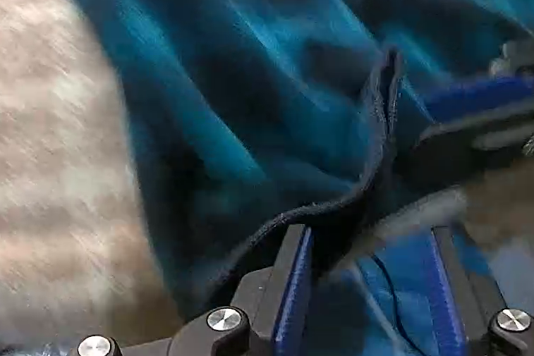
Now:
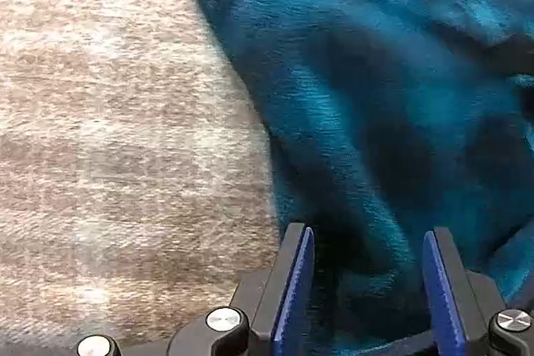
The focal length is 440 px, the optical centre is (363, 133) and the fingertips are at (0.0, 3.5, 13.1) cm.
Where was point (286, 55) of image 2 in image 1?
out of view
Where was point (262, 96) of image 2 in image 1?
[108, 39]
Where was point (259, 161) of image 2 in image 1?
[116, 102]
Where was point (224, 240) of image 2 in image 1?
[88, 185]
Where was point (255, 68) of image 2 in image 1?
[99, 13]
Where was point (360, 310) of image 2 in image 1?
[221, 235]
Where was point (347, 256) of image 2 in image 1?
[196, 179]
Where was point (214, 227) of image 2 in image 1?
[77, 174]
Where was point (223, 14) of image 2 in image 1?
out of view
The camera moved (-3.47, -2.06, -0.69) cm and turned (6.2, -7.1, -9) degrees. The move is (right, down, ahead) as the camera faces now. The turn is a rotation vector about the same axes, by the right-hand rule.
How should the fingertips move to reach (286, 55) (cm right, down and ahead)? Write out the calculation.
In image 1: out of view, so can't triangulate
Depth by eye ≈ 18.4 cm
Right of the camera ≈ -3.3 cm
Down from the camera ≈ -3.4 cm
From the fingertips = (right, down, depth) − fingertips = (-3.3, -3.4, 18.4) − (0.0, 3.5, 13.1) = (-3.3, -6.9, 5.3) cm
Would closing now pinch that exact spot? no
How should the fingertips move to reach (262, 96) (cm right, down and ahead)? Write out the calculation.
In image 1: (108, 39)
Lens distortion: too large to triangulate
Depth by eye ≈ 18.3 cm
Right of the camera = (x − centre x) × depth ÷ focal length = (262 − 363) × 18.3 ÷ 440 = -4.2 cm
Down from the camera = (y − centre y) × depth ÷ focal length = (96 − 133) × 18.3 ÷ 440 = -1.5 cm
From the fingertips = (right, down, depth) − fingertips = (-4.2, -1.5, 18.3) − (0.0, 3.5, 13.1) = (-4.2, -5.0, 5.2) cm
Would closing now pinch that exact spot? no
